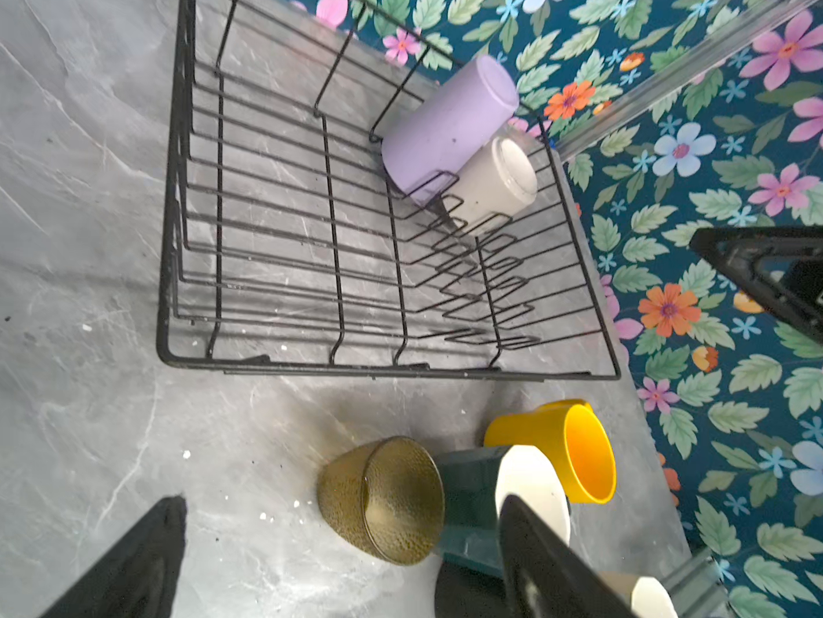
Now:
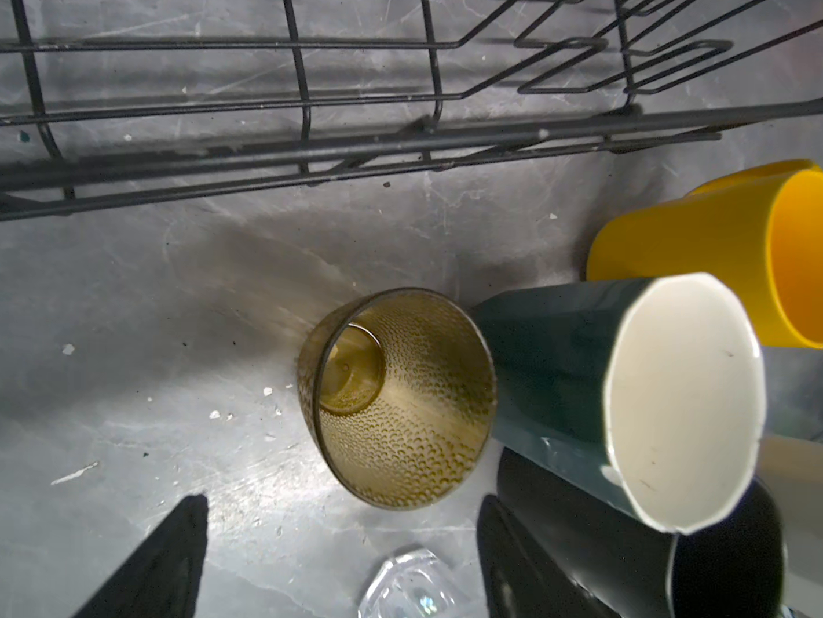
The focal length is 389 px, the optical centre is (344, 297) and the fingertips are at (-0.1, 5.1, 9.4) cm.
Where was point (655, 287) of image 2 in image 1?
[512, 448]
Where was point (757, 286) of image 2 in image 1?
[564, 463]
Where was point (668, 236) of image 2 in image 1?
[521, 431]
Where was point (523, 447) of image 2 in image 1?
[453, 546]
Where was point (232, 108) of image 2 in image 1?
[298, 325]
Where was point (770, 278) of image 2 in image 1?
[568, 459]
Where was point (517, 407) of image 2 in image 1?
[452, 518]
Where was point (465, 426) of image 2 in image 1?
[428, 526]
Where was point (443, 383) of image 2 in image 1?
[412, 503]
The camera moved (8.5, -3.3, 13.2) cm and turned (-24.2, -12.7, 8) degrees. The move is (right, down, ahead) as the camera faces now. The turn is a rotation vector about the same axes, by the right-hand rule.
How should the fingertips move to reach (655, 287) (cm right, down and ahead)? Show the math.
Match in image 1: (512, 448)
Lens distortion: small, but non-square pixels can throw off triangulation
Depth by eye: about 12.9 cm
Right of the camera = (x - centre x) * depth / focal length = (655 - 344) * 12.9 / 389 = 10.3 cm
Down from the camera = (y - centre y) * depth / focal length = (287 - 297) * 12.9 / 389 = -0.3 cm
Offset = (right, down, depth) - fingertips = (10.3, -0.3, 12.9) - (-0.1, 5.1, 9.4) = (10.4, -5.4, 3.5) cm
Between the fingers? no
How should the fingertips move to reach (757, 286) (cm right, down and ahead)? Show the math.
Match in image 1: (564, 463)
Lens distortion: small
Corrected for the turn = (564, 463) rotated by (24.2, 12.7, -8) degrees = (686, 261)
Parallax in x = 686 - 757 = -71 px
Pixels from centre = 686 - 344 = 342 px
Depth = (focal length * move right - pixels from centre * move ahead) / parallax = (389 * 8.5 - 342 * 13.2) / (-71) = (3306.5 - 4514.4) / (-71) = -1207.9 / (-71) = 17.0 cm
Right of the camera: about 18.2 cm
Down from the camera: about -0.4 cm
Offset = (right, down, depth) - fingertips = (18.2, -0.4, 17.0) - (-0.1, 5.1, 9.4) = (18.3, -5.5, 7.6) cm
Between the fingers? no
